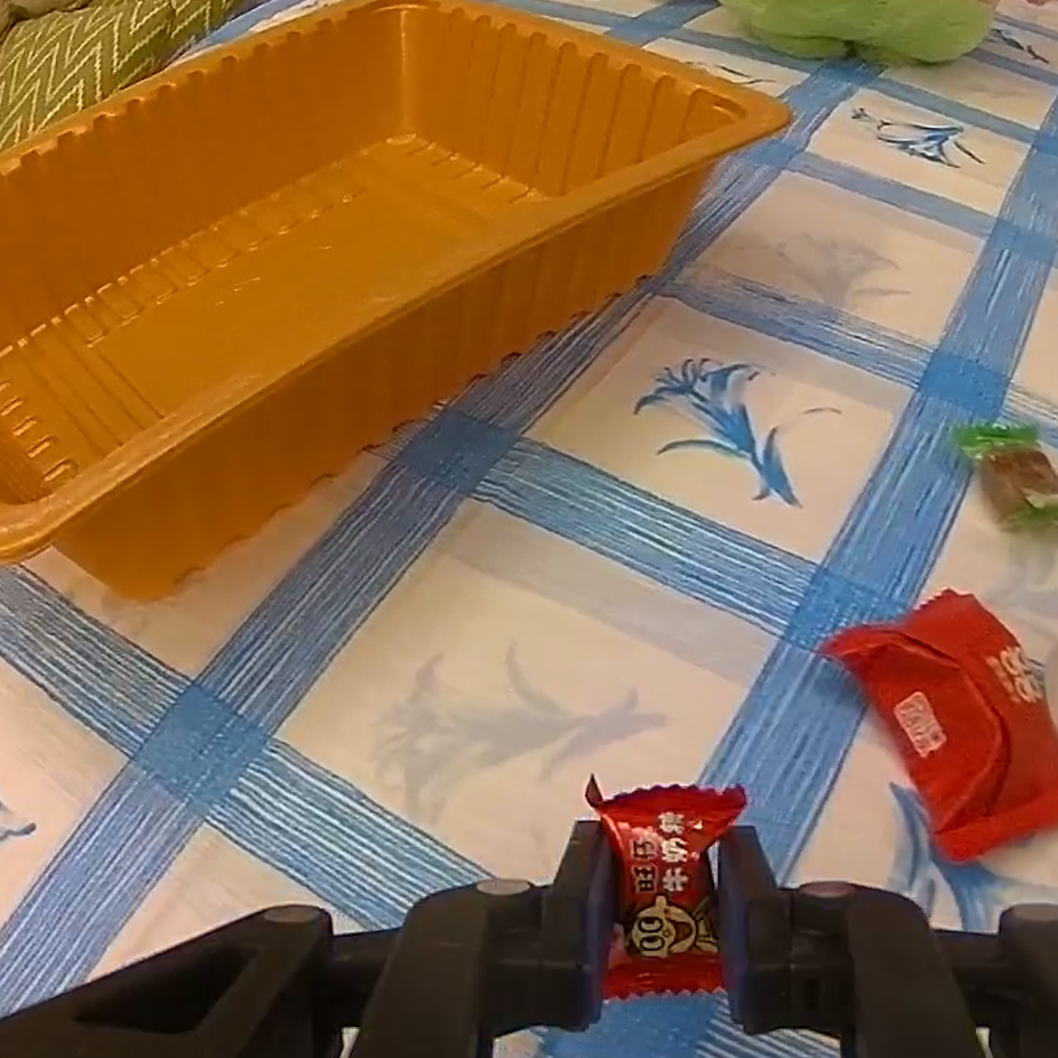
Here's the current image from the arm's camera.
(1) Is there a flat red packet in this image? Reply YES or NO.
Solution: YES
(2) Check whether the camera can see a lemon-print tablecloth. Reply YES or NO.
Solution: NO
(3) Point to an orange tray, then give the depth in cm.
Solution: (x=304, y=266), 32.7 centimetres
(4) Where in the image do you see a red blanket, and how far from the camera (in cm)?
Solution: No red blanket in view, so I can't say.
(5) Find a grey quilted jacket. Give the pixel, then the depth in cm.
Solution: I can't spot any grey quilted jacket.
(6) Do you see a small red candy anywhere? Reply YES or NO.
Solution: YES
